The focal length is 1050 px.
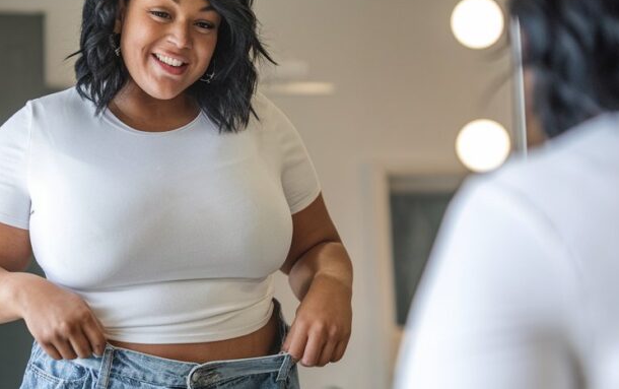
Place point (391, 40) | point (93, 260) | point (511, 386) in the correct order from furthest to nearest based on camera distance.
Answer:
1. point (391, 40)
2. point (93, 260)
3. point (511, 386)

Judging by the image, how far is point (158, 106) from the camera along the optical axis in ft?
4.27

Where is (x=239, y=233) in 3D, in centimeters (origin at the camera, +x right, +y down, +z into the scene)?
(-9, 5, 130)

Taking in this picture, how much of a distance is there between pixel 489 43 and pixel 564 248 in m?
1.12

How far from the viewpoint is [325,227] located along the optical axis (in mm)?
1409

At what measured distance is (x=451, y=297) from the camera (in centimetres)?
51

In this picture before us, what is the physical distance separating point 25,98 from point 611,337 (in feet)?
3.18

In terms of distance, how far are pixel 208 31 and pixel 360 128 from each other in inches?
10.8

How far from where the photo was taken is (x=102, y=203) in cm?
126

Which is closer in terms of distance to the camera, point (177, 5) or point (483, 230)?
point (483, 230)

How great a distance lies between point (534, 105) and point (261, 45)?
80 centimetres

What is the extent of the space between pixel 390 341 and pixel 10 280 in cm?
52

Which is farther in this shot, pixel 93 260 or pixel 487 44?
pixel 487 44

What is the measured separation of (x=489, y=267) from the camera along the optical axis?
1.64 ft

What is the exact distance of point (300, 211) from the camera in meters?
1.38

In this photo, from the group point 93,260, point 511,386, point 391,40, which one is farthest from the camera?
point 391,40

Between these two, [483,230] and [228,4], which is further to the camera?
[228,4]

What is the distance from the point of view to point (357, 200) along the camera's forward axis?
57.2 inches

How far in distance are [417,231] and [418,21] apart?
0.30m

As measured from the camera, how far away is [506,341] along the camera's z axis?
1.61ft

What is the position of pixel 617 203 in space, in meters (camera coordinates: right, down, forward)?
(0.15, 0.00, 0.50)

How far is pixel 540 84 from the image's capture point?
611 mm

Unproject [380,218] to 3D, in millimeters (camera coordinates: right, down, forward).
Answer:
(98, 34, 1479)
